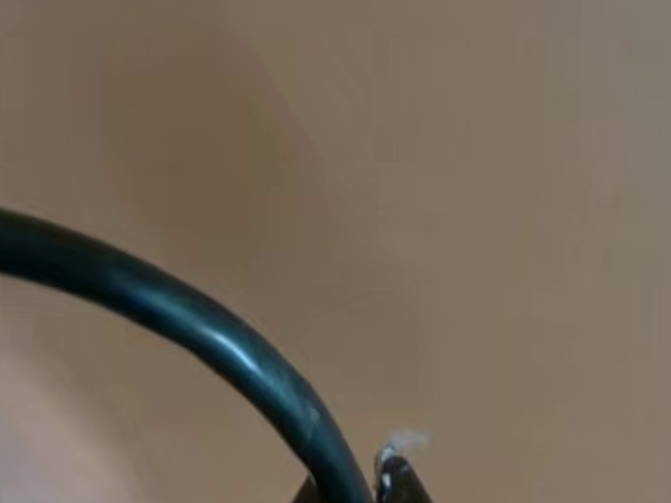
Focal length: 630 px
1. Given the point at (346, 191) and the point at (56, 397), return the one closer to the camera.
point at (346, 191)
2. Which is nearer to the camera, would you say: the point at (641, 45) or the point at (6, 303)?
point at (641, 45)
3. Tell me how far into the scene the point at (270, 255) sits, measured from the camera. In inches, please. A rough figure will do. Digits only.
11
